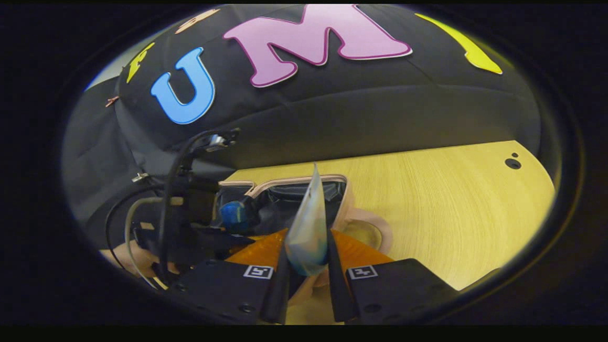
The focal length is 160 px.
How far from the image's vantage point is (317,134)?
1.374ft

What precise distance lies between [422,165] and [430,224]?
179 mm

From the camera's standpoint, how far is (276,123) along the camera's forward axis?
414 millimetres

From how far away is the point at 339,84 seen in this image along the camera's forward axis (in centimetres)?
28.7

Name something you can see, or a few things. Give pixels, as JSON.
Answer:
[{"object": "pale tube", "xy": [309, 227]}, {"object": "wooden table", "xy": [443, 196]}]

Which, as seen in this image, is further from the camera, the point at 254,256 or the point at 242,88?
the point at 242,88

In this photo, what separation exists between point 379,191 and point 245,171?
0.539m

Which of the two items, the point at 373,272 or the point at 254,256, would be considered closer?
the point at 373,272

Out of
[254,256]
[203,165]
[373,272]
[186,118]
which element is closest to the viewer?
[373,272]

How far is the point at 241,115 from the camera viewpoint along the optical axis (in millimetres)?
409

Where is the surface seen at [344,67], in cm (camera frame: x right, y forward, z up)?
(8.3, 24.9, 24.8)

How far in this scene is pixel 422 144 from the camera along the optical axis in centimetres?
33.7

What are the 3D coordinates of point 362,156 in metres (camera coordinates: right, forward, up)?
(0.166, 0.432, 0.048)

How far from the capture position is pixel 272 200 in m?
0.384

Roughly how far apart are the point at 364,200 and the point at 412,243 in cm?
14.0

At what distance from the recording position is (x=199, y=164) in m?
0.682

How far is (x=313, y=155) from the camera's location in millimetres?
492

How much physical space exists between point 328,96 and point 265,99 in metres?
0.157
